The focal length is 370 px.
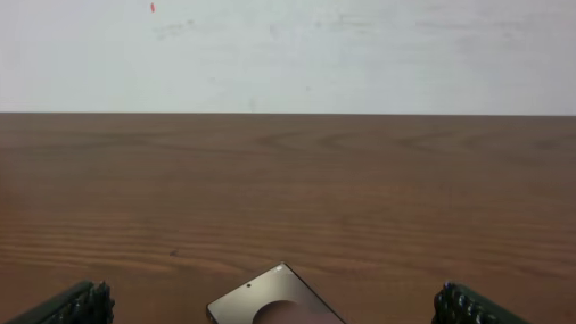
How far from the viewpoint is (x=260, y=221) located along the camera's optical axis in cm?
37.7

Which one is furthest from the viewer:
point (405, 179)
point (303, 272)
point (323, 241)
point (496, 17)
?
point (496, 17)

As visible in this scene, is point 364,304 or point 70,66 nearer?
point 364,304

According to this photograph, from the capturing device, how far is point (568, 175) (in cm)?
46.3

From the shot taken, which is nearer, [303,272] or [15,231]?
[303,272]

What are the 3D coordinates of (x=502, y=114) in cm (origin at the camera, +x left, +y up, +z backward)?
(-35.5, 7.9, -62.7)

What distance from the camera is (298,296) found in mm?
286

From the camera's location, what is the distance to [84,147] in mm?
508

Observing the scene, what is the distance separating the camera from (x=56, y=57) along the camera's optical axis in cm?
56.3

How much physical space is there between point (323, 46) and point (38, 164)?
43.0 centimetres

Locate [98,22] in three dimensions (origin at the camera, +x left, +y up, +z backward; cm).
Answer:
(28.1, 20.7, -53.7)

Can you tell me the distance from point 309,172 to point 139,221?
205 mm

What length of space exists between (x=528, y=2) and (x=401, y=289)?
477mm

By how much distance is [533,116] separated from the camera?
624mm

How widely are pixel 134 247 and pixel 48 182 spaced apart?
7.06 inches

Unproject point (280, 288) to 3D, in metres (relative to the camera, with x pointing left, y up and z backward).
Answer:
(0.006, -0.101, -0.292)

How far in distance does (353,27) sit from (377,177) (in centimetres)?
23.8

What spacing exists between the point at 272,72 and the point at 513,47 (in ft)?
1.20

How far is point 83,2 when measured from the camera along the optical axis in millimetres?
523

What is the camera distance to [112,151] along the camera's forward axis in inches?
19.65

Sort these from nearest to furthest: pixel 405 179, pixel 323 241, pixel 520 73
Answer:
pixel 323 241
pixel 405 179
pixel 520 73

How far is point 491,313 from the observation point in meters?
0.08
